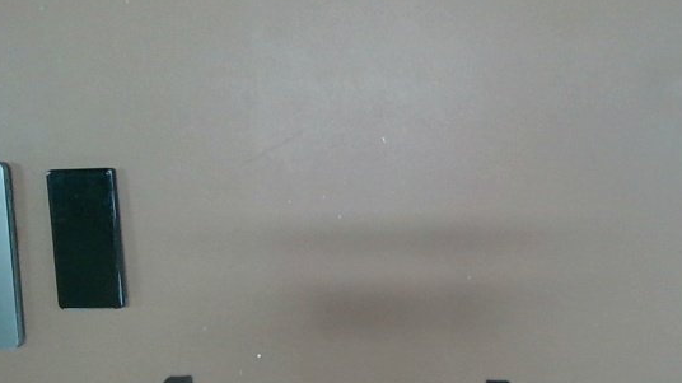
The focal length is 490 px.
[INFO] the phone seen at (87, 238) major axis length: 157 mm
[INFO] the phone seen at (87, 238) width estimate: 78 mm
